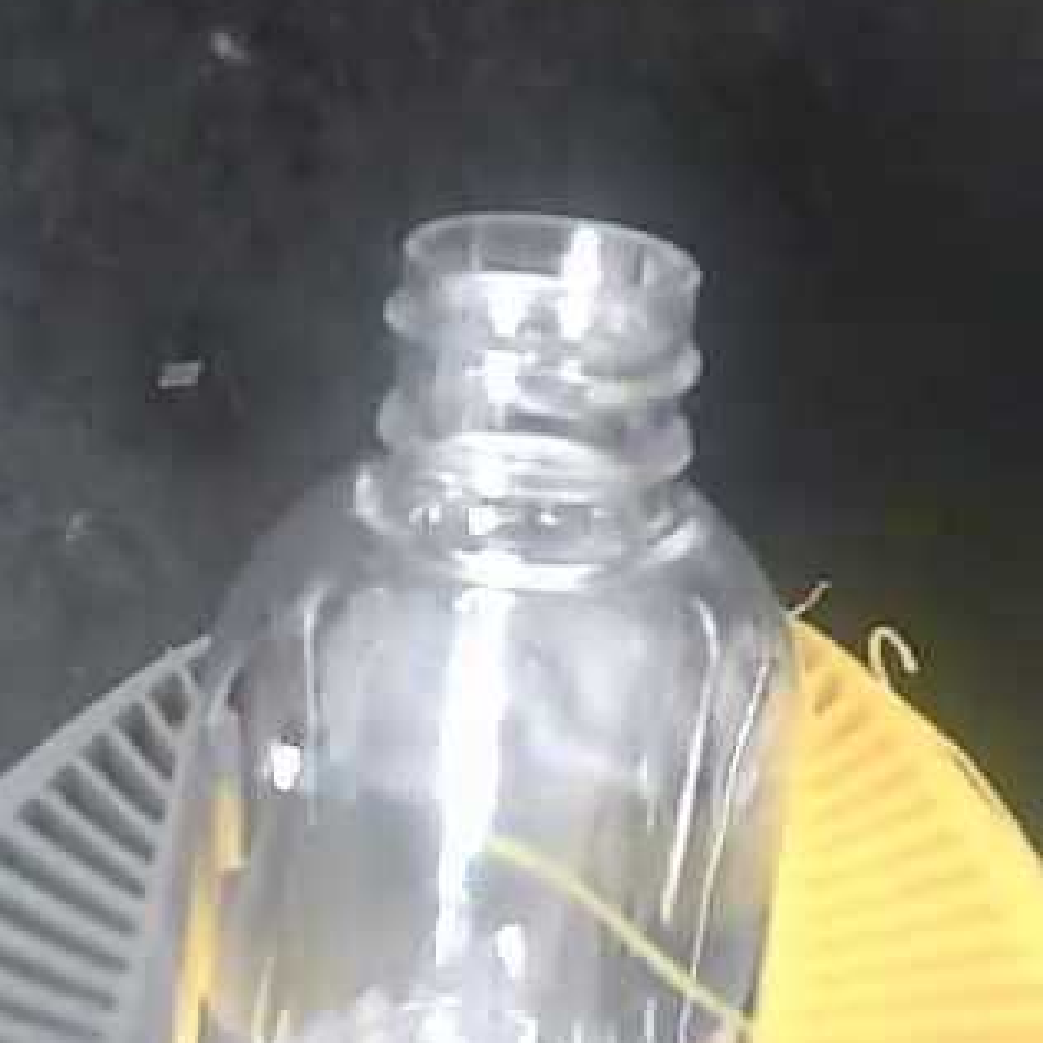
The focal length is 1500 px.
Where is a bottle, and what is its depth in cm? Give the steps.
Location: (503, 655)
Edges: (209, 741), (776, 750)
Apparent size = sqrt((776 - 209)**2 + (750 - 741)**2) = 567 px
Actual size ~ 4.2 cm
Depth = focal length * actual size / apparent size = 1500 * 4.2 / 567 = 11.1 cm
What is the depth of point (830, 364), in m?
0.140
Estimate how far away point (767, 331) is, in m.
0.139
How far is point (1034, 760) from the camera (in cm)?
15.6
